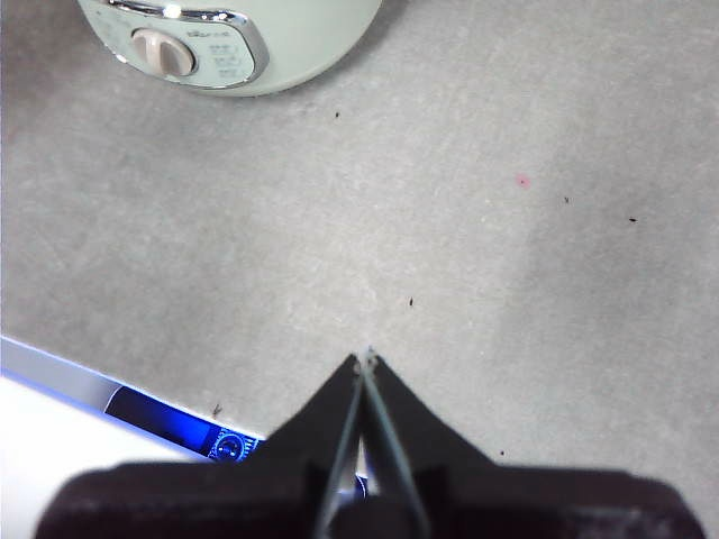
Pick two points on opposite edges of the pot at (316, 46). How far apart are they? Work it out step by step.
Real span ≈ 17.5 cm
Edge pixels: (108, 48), (351, 48)
Span in the image = 351 - 108 = 243 px
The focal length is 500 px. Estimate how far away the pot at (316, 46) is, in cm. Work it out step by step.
Distance from the camera = focal length * real span / span in the image = 500 * 17.5 / 243 = 36.0 cm
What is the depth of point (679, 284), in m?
0.393
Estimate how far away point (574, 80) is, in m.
0.427
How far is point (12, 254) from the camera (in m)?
0.396
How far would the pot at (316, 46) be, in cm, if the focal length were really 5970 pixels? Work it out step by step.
Distance from the camera = focal length * real span / span in the image = 5970 * 17.5 / 243 = 429.9 cm
